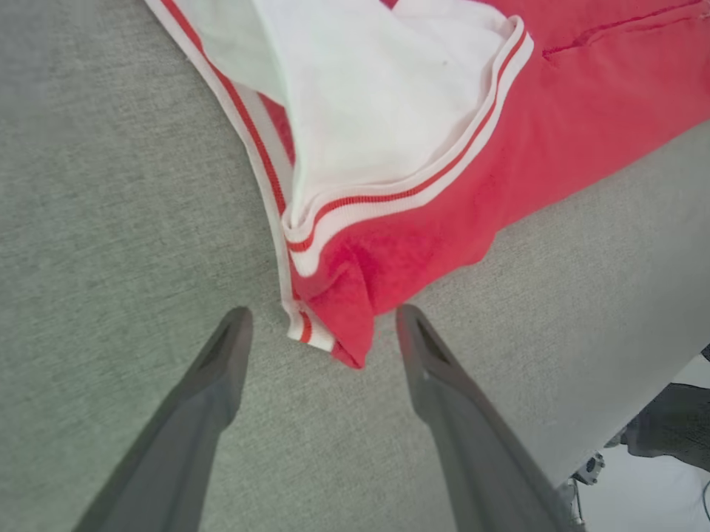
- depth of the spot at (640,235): 25.0 cm
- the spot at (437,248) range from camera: 14.2 cm
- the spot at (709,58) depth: 26.5 cm
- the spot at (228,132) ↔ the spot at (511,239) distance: 14.6 cm
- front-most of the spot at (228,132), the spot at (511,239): the spot at (228,132)
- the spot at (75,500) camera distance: 11.2 cm
